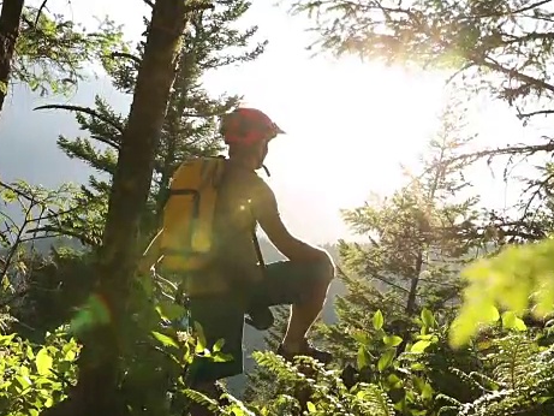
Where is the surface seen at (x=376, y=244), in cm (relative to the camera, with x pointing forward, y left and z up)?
(1851, -266, -98)

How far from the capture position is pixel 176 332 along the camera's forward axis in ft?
7.69

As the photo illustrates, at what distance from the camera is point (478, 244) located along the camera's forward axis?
8.93 metres

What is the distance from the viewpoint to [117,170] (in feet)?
8.28

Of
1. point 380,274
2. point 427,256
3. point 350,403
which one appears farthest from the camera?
point 380,274

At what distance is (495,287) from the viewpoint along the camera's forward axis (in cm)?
105

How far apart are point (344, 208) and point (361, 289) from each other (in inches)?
198

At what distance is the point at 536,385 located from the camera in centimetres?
133

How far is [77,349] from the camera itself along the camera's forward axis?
2748 millimetres

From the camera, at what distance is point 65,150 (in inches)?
905

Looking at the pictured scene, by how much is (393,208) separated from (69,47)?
376 inches

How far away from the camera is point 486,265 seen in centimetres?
106

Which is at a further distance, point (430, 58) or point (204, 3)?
point (430, 58)

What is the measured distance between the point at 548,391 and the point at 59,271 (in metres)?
23.7

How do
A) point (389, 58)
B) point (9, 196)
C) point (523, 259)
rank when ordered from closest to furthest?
1. point (523, 259)
2. point (9, 196)
3. point (389, 58)

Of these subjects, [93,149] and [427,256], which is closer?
[427,256]

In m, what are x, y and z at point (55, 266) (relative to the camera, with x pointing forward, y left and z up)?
(25.09, 8.05, -2.12)

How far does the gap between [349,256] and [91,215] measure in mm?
10430

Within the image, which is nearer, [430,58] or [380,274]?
[430,58]

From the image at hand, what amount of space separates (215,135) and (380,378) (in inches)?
865

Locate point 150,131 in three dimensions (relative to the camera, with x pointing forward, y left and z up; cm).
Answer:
(250, 46, 28)

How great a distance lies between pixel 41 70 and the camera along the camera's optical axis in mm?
7684

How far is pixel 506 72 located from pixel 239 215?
553cm
